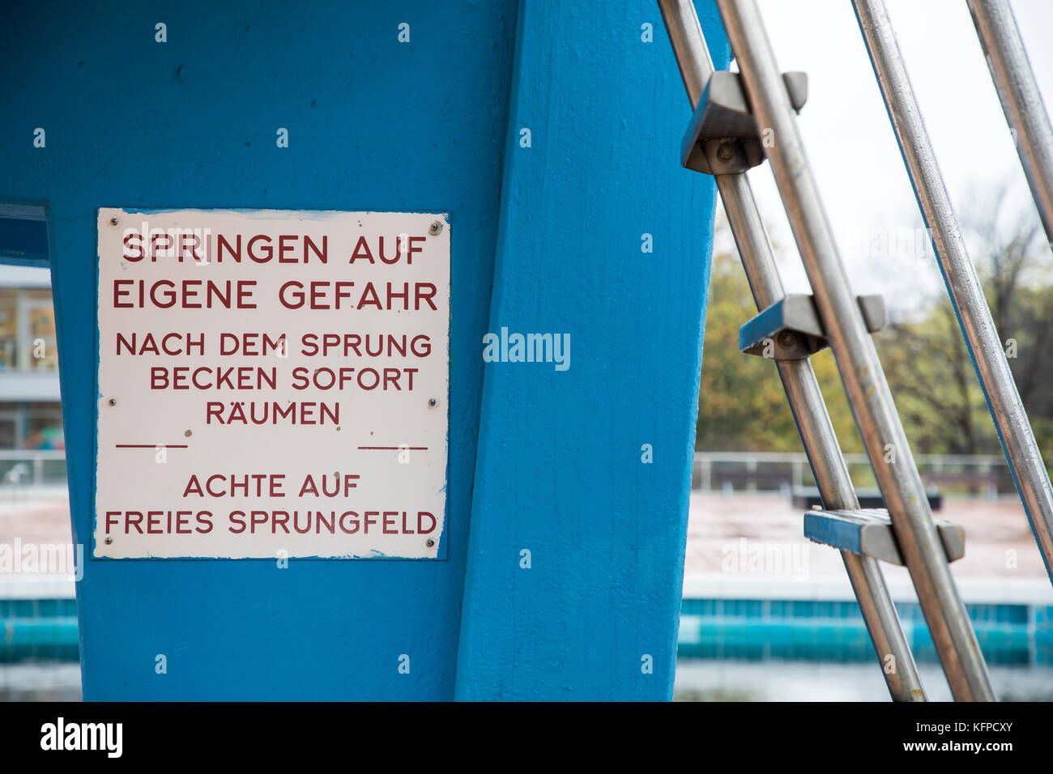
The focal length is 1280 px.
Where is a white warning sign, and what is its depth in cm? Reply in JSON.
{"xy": [270, 385], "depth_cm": 145.8}
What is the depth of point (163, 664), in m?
1.442
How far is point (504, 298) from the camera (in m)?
1.419
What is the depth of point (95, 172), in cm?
144.4
